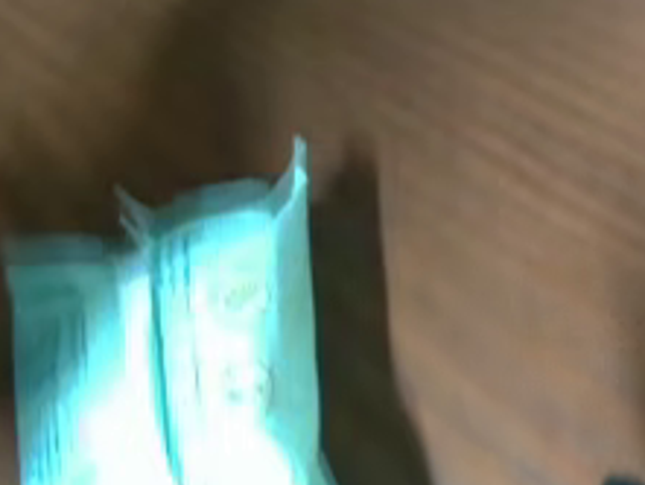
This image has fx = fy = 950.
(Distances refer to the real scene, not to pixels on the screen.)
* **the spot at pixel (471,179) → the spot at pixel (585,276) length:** 3 centimeters
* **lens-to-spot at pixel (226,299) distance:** 19 centimeters
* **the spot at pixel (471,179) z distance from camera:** 21 centimeters
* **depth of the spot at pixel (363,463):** 19 centimeters
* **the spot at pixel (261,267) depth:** 19 centimeters
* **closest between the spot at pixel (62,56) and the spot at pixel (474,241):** the spot at pixel (474,241)
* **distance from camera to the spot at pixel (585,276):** 19 centimeters
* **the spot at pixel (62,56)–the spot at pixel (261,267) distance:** 12 centimeters
